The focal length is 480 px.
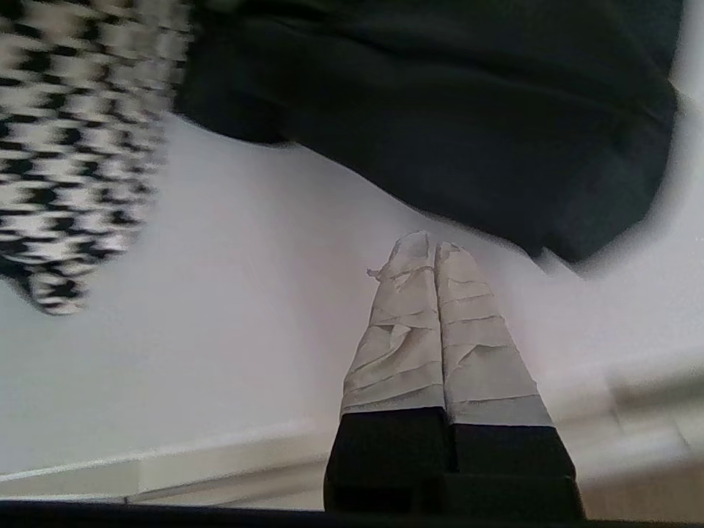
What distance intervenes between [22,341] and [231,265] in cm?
10.9

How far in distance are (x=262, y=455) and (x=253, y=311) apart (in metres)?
0.078

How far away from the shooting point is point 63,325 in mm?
257

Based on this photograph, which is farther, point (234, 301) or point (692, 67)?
point (692, 67)

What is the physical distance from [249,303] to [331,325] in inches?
1.93

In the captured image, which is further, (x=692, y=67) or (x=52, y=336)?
(x=692, y=67)

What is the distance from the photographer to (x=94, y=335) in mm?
258

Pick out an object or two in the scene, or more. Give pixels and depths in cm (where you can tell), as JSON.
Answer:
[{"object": "pale shelf", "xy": [221, 307], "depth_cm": 27.6}, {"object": "black garment", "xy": [456, 125]}, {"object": "black-and-white checked cloth", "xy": [23, 147]}]

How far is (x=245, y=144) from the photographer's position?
0.326 meters

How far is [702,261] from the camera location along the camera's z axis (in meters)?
0.363

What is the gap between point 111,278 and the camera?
0.273m

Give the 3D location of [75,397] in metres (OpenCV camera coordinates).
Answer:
(-0.135, 0.066, 0.243)

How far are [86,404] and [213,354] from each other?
0.206ft

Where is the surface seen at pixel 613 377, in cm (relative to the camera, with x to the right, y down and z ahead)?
(17.4, 7.5, 30.3)

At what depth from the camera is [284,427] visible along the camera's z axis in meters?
0.254

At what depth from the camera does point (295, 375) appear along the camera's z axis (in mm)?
267

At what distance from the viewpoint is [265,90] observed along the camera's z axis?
0.936ft

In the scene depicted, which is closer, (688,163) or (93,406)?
(93,406)
